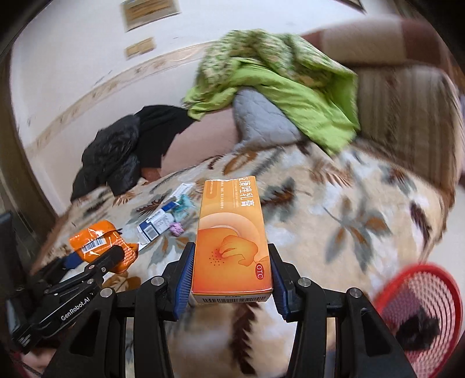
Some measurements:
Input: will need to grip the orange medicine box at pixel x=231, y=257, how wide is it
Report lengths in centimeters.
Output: ~5 cm
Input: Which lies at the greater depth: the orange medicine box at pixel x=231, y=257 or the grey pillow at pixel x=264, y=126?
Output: the grey pillow
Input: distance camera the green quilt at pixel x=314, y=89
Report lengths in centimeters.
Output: ~58 cm
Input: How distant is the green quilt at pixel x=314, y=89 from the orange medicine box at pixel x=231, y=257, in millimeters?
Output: ~768 mm
